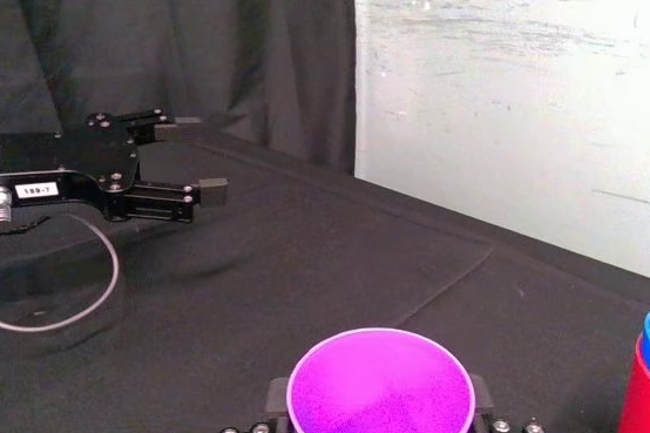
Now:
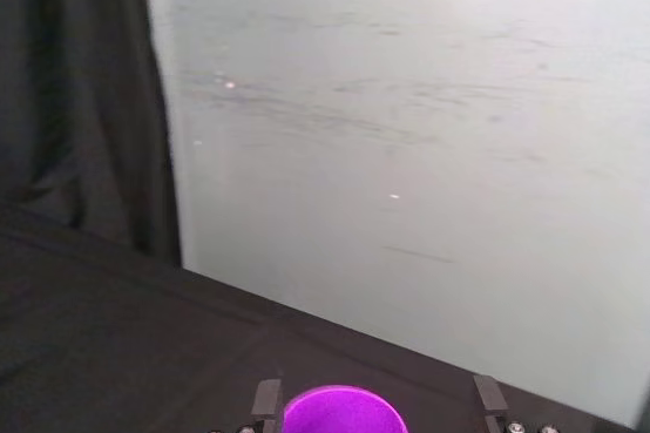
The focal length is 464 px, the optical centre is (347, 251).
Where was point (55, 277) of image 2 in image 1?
[263, 187]
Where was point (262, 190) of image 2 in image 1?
[449, 124]
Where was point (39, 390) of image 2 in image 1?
[270, 280]
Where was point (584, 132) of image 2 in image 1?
out of view
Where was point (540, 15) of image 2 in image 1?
out of view
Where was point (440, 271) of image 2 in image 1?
out of view
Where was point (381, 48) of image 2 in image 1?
out of view
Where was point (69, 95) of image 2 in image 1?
[267, 22]
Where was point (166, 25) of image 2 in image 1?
out of view
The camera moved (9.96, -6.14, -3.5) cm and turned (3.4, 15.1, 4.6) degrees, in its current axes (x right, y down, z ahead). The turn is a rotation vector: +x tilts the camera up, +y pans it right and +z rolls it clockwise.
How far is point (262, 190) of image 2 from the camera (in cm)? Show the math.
In image 1: (449, 124)
Lens distortion: small
Without the rotation = (449, 124) rotated by (-3.4, -15.1, -4.6) degrees = (316, 153)
Shift in x = 316 - 262 = 54 px
Pixels from centre = 316 - 347 = -31 px
Depth = (focal length * move right - pixels from centre * move ahead) / shift = (464 * 9.96 - (-31) * (-3.5)) / 54 = (4621.44 - 108.5) / 54 = 4512.94 / 54 = 83.6 cm
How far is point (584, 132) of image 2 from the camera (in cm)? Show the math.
In image 1: out of view, so can't triangulate
Depth ~ 56.3 cm
